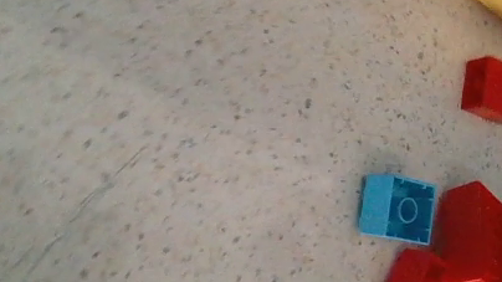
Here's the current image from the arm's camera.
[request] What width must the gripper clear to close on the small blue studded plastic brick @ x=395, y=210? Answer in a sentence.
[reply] The width of the small blue studded plastic brick @ x=395, y=210 is 3.7 centimetres.
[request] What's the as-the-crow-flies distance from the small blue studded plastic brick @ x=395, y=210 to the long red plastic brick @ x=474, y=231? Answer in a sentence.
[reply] The long red plastic brick @ x=474, y=231 lies at a distance from the small blue studded plastic brick @ x=395, y=210 of about 4.8 centimetres.
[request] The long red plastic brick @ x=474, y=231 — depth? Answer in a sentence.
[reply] From the lens, the long red plastic brick @ x=474, y=231 is about 25.3 centimetres away.
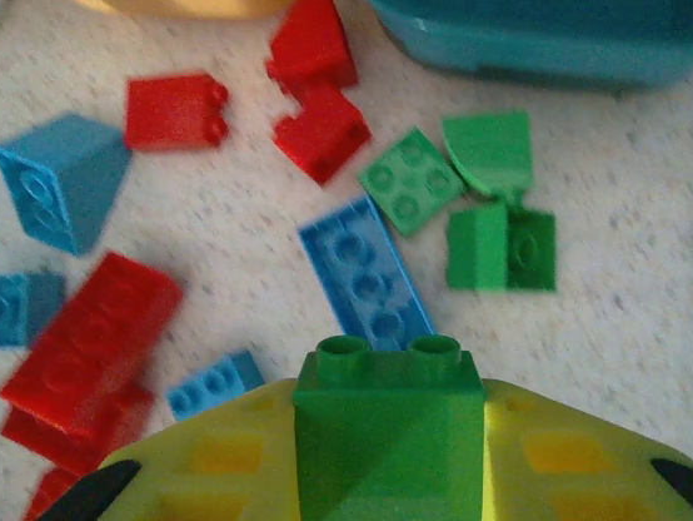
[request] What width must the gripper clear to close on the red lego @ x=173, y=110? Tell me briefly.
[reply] The width of the red lego @ x=173, y=110 is 4.1 centimetres.
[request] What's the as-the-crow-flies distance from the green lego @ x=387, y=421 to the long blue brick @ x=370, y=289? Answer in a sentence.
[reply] The long blue brick @ x=370, y=289 lies at a distance from the green lego @ x=387, y=421 of about 10.9 centimetres.
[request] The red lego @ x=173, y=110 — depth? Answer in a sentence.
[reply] From the lens, the red lego @ x=173, y=110 is about 21.2 centimetres away.
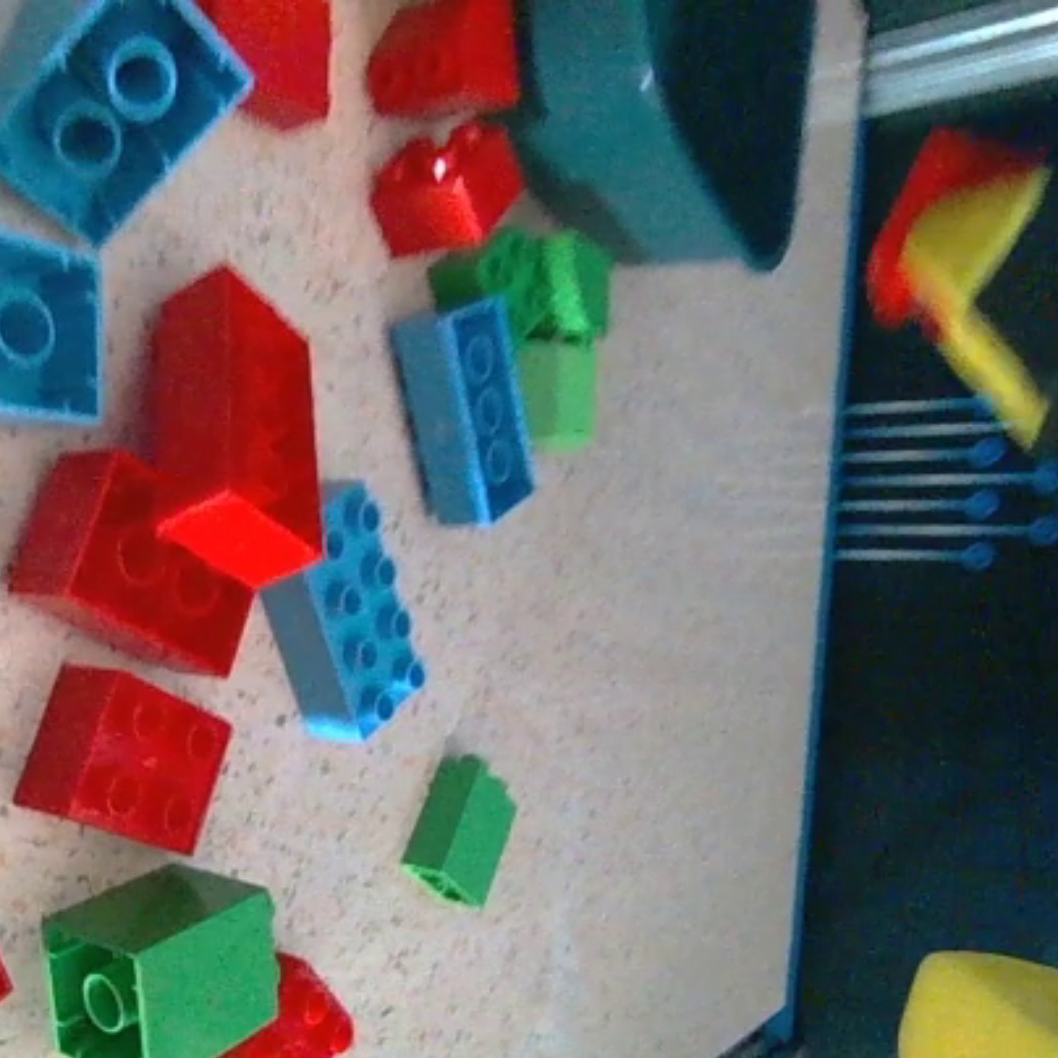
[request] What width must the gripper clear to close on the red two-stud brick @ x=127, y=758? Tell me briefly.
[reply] The width of the red two-stud brick @ x=127, y=758 is 4.1 centimetres.
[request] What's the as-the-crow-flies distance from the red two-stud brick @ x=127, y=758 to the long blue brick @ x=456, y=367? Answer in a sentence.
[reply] The long blue brick @ x=456, y=367 lies at a distance from the red two-stud brick @ x=127, y=758 of about 15.0 centimetres.
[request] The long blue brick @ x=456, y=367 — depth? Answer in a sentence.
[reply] From the lens, the long blue brick @ x=456, y=367 is about 29.3 centimetres away.
